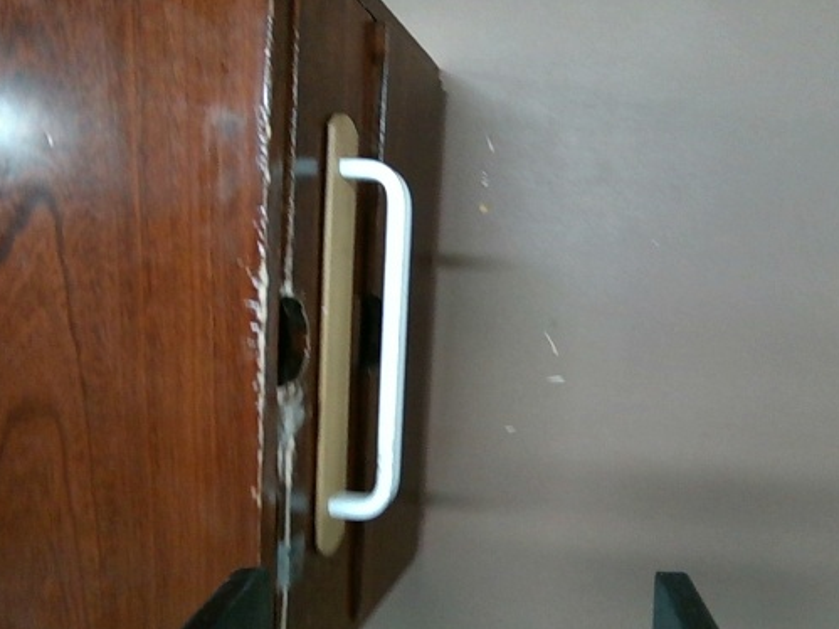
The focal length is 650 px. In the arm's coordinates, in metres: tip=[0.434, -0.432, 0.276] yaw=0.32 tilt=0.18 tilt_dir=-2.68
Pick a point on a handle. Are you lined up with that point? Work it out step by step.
Handle: at (390, 335)
Spot straight below the gripper: (566, 384)
Gap right in the image ≈ -0.064 m
Gap up in the image ≈ 0.050 m
Image right, in the arm's axes = (cos(yaw), sin(yaw)) = (cos(0.32), sin(0.32)) = (0.949, 0.315)
Image up, in the arm's axes = (-sin(yaw), cos(yaw)) = (-0.315, 0.949)
Move = gap right × image right + gap up × image up = -0.064 × (0.949, 0.315) + 0.050 × (-0.315, 0.949) = (-0.076, 0.027) m
Target = tip + move = (0.434, -0.432) + (-0.076, 0.027) = (0.358, -0.405) m
Length of the move = √((-0.076)² + 0.027²) = 0.081 m
Lined up (within 0.02 m)? 0.081 ≥ 0.02, so no
